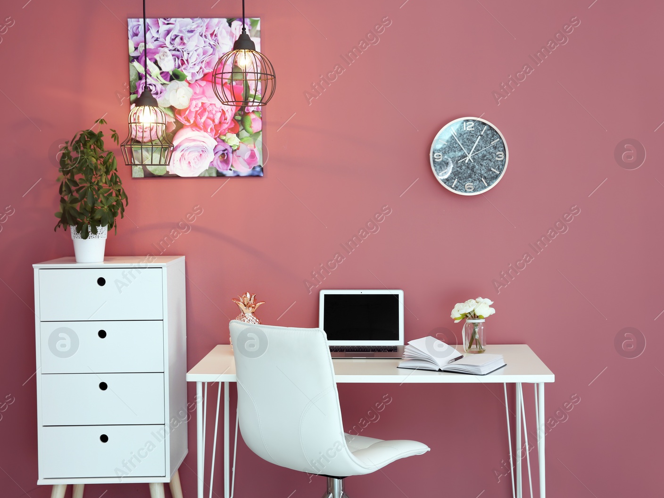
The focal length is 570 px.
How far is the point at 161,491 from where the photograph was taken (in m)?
2.33

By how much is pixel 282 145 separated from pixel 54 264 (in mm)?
1058

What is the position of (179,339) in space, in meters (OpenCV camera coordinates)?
(-0.66, 0.39, 2.46)

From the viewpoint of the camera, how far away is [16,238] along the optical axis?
2602 mm

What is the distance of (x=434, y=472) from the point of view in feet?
8.48

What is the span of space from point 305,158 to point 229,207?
414mm

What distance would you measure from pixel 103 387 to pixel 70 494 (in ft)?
2.45

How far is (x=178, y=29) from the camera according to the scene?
2.54m

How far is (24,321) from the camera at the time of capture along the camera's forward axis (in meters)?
2.61

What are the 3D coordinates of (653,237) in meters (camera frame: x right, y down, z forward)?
(1.44, -0.05, 2.50)

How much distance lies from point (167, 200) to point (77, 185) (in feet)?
1.30

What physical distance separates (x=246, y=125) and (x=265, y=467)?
156 cm

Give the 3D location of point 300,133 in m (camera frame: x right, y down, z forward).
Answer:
(-0.14, -0.52, 2.56)

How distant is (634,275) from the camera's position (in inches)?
98.9

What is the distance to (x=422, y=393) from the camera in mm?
2580

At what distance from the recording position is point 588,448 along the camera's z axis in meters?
2.54

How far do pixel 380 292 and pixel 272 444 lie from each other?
878 millimetres

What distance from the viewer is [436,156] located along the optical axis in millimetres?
2519
